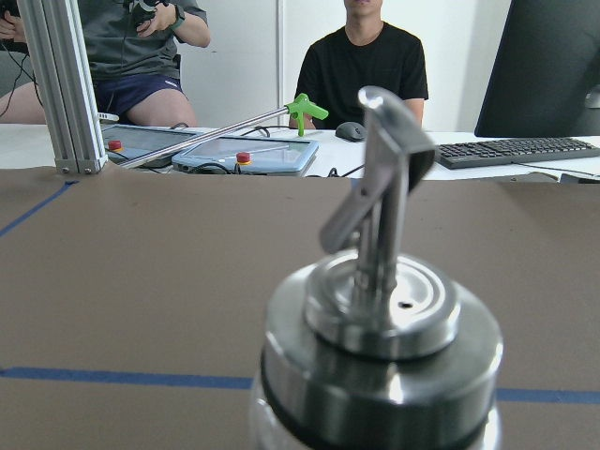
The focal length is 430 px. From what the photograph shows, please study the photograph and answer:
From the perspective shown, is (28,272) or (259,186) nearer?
(28,272)

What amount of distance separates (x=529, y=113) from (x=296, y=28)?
6.289 feet

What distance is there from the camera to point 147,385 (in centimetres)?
28.9

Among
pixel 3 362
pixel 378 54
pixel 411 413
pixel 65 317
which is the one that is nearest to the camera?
pixel 411 413

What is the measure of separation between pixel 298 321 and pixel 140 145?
1.065 meters

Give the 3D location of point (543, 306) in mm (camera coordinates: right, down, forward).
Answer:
(208, 71, 373)

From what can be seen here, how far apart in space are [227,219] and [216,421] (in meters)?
0.286

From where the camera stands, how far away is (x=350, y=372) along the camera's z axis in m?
0.080

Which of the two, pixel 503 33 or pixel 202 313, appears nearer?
pixel 202 313

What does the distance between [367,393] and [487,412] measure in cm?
2.8

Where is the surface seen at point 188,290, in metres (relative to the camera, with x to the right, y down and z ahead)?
(-0.101, 0.060, 0.389)

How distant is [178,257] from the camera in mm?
440

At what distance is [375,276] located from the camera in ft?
0.296

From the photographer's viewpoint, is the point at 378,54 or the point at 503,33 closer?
the point at 503,33

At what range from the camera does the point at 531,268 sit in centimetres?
42.7

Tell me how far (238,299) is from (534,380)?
9.17 inches

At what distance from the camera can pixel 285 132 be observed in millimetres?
1268

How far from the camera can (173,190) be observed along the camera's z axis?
1.970 feet

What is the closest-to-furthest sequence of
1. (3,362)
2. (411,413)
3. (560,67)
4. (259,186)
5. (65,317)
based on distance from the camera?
(411,413)
(3,362)
(65,317)
(259,186)
(560,67)

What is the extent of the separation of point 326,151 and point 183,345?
0.852m

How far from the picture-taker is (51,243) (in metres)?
0.463

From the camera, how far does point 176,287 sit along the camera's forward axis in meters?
0.392

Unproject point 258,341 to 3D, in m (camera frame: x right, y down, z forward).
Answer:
(-0.033, 0.090, 0.329)
